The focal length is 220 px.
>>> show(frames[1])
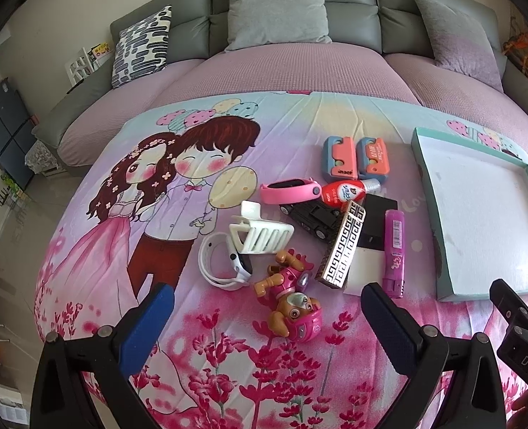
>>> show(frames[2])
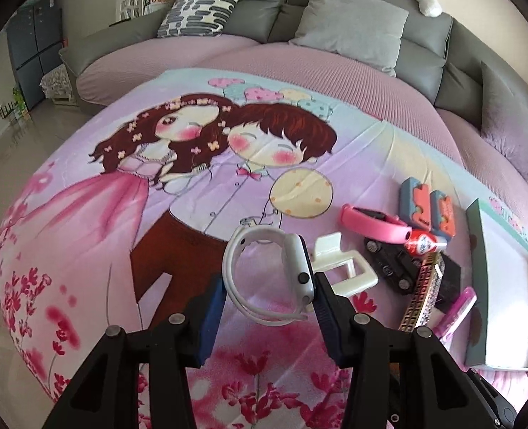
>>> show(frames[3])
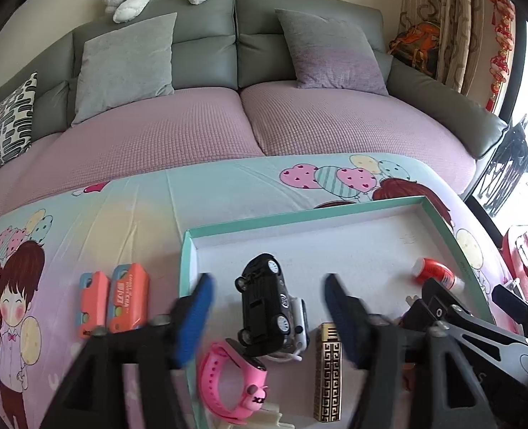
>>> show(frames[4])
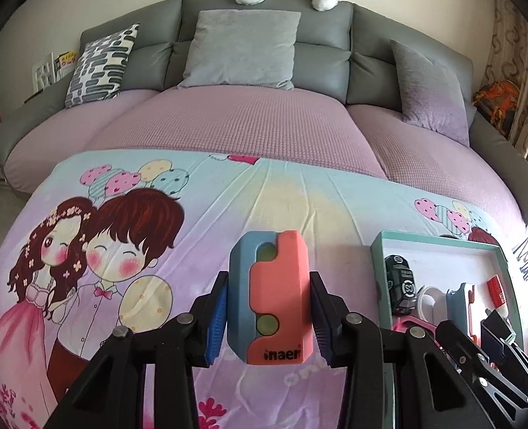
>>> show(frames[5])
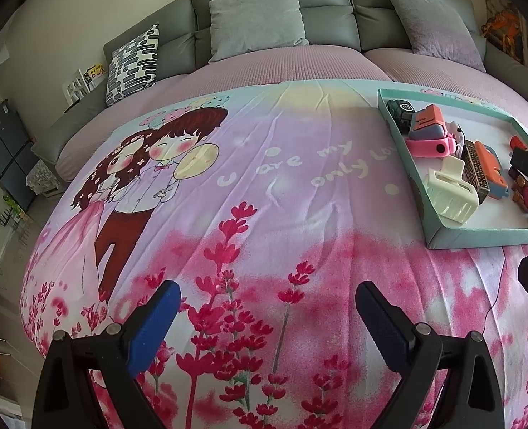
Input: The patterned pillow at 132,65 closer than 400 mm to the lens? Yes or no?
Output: No
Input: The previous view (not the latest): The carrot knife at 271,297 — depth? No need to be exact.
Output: 98 mm
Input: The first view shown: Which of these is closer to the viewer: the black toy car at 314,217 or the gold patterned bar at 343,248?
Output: The gold patterned bar
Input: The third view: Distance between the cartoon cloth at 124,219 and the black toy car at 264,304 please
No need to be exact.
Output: 212 mm
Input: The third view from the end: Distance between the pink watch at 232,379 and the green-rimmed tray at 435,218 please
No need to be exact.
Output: 284 mm
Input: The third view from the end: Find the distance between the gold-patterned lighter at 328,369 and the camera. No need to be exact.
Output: 122 mm
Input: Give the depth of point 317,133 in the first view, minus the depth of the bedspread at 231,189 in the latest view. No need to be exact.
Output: 86 mm
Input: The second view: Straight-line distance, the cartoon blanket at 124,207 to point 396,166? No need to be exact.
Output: 328 mm
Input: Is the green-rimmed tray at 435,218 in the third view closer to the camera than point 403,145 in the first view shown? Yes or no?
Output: Yes
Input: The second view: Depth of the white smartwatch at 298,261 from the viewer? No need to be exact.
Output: 106 mm
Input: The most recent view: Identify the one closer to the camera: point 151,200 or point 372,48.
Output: Point 151,200
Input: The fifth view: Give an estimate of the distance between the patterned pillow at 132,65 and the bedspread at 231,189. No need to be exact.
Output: 1114 mm
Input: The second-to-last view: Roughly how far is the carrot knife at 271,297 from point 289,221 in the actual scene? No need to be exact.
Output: 174 mm
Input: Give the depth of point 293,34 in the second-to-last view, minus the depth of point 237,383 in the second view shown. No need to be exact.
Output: 505 mm
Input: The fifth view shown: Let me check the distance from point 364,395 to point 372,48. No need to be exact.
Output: 1103 mm
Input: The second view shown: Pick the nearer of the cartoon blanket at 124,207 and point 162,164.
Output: The cartoon blanket at 124,207
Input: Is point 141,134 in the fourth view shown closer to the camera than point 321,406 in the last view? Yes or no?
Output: No
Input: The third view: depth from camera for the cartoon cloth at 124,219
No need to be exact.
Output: 237 mm
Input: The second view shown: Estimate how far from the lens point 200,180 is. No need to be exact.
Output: 212 mm
